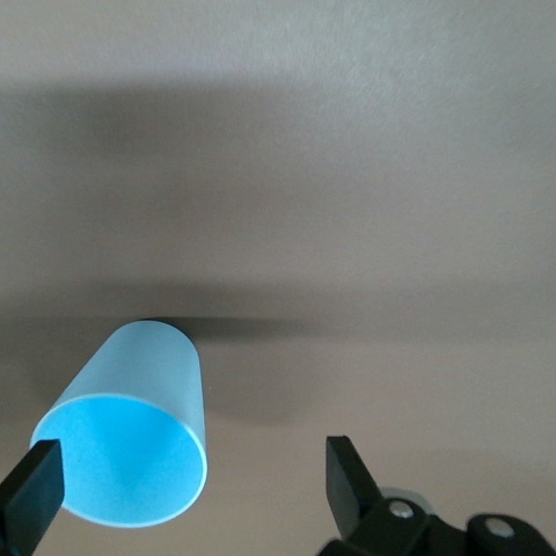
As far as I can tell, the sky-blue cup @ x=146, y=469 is 22.9 cm from the camera.
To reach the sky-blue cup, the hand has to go left.
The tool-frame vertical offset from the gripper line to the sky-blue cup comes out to 4.5 cm down.
